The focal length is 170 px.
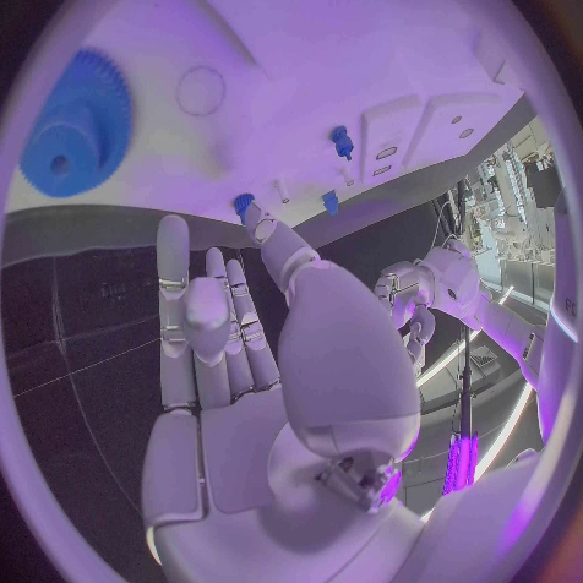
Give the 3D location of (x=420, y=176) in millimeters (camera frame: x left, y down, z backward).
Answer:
(-257, -181, -239)

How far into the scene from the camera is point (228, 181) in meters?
0.12

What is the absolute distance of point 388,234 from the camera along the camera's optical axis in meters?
0.65

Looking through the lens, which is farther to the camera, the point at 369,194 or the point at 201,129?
the point at 369,194

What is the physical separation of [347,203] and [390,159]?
0.468 feet

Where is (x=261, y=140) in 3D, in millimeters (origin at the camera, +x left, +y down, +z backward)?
(20, -84, -95)

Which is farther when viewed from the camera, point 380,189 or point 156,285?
point 156,285

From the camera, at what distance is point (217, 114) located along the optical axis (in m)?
0.06

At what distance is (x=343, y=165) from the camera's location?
0.528ft

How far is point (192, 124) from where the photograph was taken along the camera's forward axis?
6.1 centimetres

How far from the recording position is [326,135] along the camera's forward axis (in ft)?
0.36

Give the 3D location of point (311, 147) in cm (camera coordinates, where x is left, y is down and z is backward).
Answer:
(-1.8, -9.8, -11.9)

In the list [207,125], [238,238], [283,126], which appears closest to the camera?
[207,125]

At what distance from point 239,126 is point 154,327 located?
2.229 ft

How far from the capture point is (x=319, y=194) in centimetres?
21.1

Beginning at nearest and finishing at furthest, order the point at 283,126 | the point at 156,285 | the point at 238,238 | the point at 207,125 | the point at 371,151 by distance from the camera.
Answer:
the point at 207,125
the point at 283,126
the point at 371,151
the point at 238,238
the point at 156,285

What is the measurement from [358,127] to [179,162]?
0.454 ft

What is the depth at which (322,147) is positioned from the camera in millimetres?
123

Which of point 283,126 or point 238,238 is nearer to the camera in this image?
point 283,126

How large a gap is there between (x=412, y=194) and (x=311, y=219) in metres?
0.29

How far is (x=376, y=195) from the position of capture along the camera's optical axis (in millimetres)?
289

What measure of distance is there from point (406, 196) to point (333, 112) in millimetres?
386
